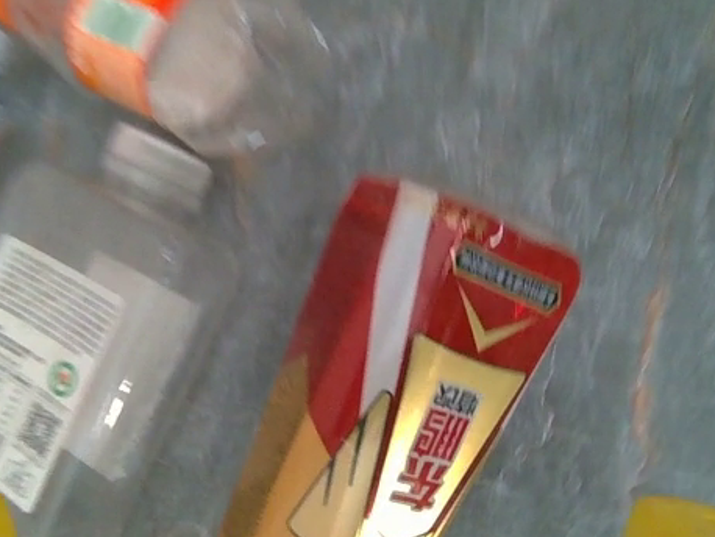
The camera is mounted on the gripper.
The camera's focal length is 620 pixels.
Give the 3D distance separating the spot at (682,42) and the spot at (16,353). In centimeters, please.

26.3 cm

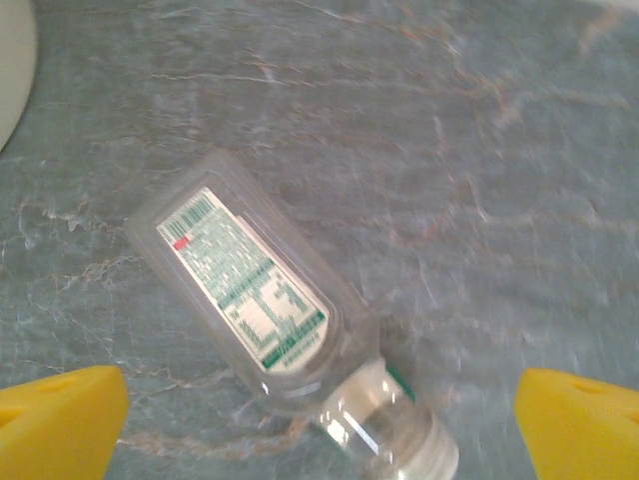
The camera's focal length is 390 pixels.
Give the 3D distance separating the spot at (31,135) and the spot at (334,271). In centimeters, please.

19.0 cm

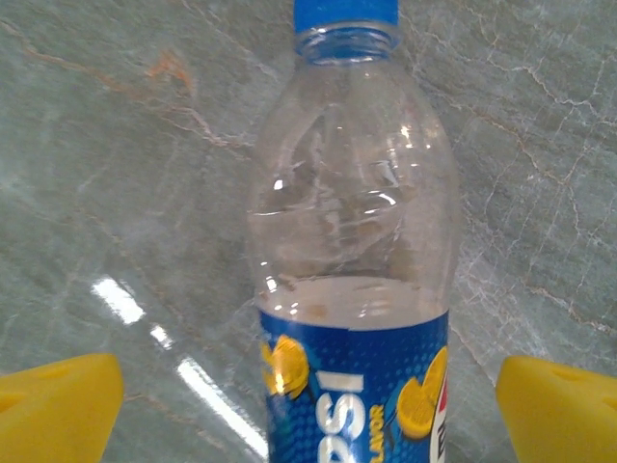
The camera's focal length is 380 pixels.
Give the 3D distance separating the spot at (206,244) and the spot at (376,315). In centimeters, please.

7.9 cm

